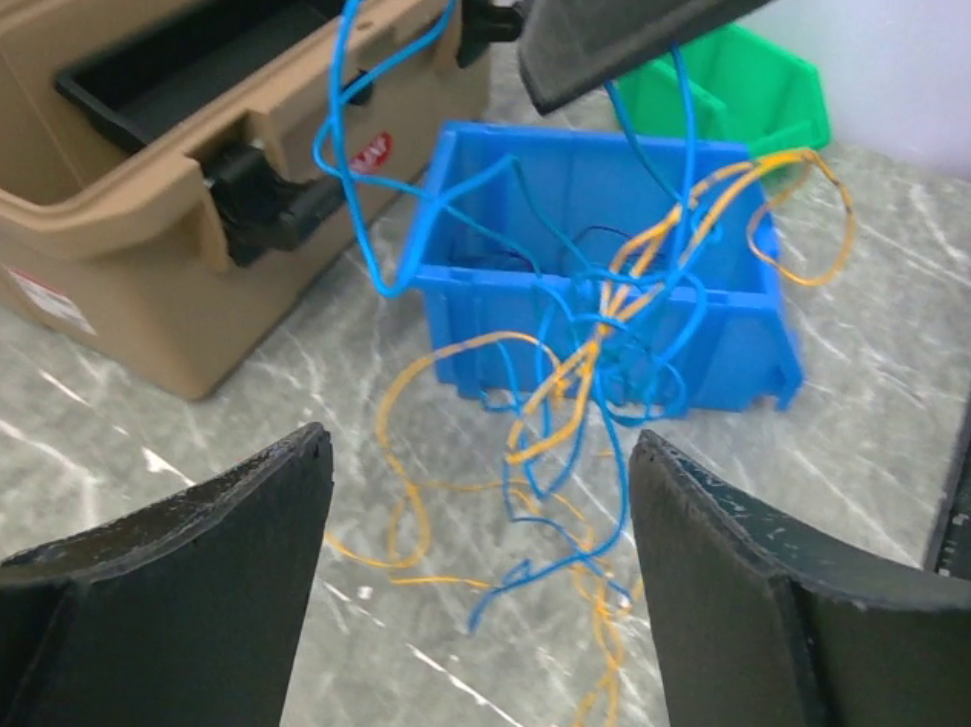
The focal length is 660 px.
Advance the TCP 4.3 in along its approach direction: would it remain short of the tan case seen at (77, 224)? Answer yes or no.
Yes
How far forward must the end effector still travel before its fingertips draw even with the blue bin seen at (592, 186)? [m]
About 0.31 m
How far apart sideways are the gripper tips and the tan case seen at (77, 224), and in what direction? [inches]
Left: 7 in
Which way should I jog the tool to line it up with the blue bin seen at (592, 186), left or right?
Right
